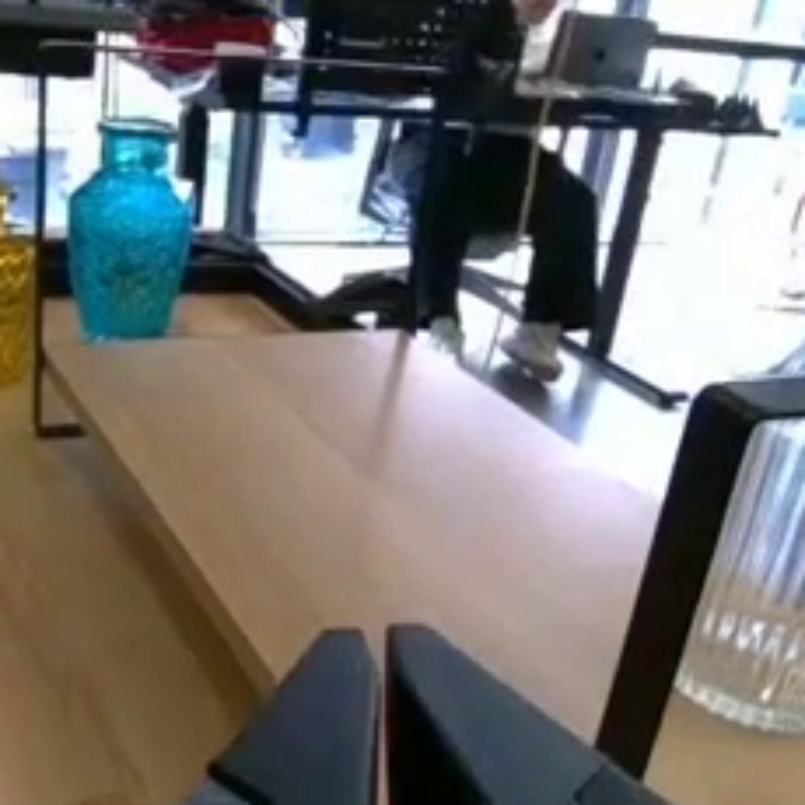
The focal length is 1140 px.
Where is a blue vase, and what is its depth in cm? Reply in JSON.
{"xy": [127, 211], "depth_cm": 63.0}
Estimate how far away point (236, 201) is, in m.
3.46
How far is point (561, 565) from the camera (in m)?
0.40
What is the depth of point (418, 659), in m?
0.09
